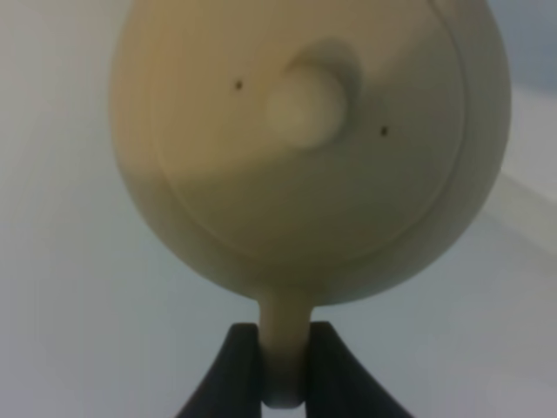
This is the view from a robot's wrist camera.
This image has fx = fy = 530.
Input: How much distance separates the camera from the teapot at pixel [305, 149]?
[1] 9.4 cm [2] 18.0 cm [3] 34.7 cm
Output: [1] 9.4 cm
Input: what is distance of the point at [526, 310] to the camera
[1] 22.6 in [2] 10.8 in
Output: [2] 10.8 in
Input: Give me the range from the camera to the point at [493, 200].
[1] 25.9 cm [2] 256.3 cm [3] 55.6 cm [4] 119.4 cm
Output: [1] 25.9 cm
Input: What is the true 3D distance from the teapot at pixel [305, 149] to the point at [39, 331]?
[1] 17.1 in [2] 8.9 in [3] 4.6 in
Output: [2] 8.9 in
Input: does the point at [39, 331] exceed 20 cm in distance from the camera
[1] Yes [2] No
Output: [1] Yes
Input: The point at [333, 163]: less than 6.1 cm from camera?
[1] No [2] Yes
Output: [1] No
